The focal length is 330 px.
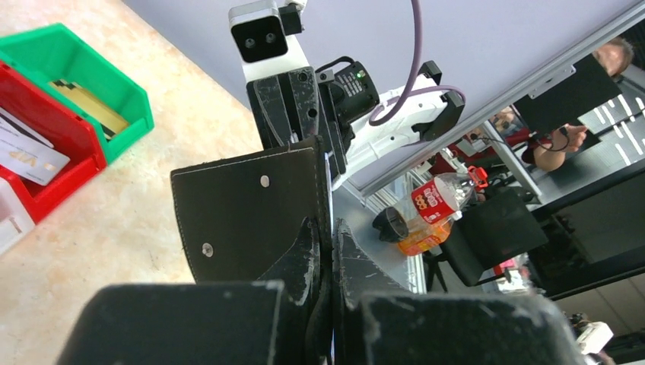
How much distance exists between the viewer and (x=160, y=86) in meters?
0.660

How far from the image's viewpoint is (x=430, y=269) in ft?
8.771

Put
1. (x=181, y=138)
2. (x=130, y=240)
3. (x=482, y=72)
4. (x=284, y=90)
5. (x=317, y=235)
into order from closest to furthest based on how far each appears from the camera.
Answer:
1. (x=317, y=235)
2. (x=284, y=90)
3. (x=130, y=240)
4. (x=181, y=138)
5. (x=482, y=72)

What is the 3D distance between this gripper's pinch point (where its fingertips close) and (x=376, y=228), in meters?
0.827

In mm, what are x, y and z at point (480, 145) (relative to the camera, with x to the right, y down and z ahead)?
(504, -122, 1083)

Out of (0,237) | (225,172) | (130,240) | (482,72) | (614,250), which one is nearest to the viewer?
(225,172)

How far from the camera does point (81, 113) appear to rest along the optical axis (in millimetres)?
421

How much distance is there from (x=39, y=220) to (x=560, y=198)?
5.184 metres

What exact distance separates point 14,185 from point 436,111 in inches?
21.00

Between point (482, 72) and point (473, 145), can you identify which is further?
point (473, 145)

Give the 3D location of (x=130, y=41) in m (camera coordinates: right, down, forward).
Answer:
(-0.405, -0.289, 0.667)

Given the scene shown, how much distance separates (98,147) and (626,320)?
506.1 centimetres

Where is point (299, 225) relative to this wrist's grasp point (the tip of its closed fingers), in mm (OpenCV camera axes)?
(-13, 0, 3)

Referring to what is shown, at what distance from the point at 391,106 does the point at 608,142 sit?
511.4 centimetres

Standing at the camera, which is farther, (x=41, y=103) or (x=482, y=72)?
(x=482, y=72)

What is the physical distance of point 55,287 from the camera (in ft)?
1.222

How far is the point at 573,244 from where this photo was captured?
4173 mm

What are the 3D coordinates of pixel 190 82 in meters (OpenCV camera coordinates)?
(-0.309, -0.225, 0.736)

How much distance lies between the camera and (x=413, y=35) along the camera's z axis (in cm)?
74.9

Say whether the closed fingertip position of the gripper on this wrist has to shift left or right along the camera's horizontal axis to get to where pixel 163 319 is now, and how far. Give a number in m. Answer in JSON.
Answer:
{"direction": "left", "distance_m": 0.016}

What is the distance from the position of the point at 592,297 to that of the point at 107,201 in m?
4.934

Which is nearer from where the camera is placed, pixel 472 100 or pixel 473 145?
pixel 472 100

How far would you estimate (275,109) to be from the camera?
27.5cm

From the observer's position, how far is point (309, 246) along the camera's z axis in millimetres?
105

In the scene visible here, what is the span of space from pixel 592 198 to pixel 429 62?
16.030 ft

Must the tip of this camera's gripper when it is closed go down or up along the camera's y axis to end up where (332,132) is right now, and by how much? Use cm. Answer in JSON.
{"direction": "up", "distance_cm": 6.5}

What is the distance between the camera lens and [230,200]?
17.8 cm
